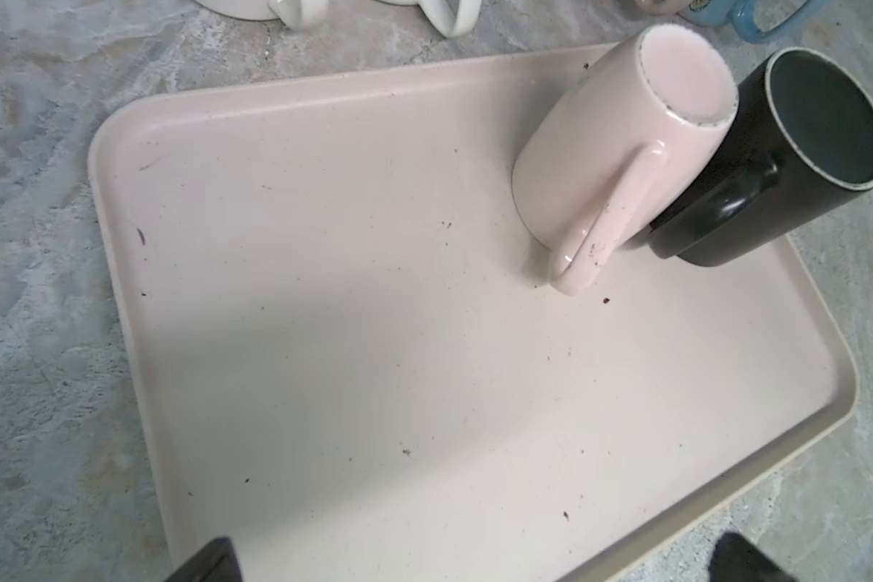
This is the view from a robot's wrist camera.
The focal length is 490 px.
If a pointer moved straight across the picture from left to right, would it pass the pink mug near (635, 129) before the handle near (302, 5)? no
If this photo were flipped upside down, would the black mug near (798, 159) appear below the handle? no
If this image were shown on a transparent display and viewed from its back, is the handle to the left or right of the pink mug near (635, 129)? right
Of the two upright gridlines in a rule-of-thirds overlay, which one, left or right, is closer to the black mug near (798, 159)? right
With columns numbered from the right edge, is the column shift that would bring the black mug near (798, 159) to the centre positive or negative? positive
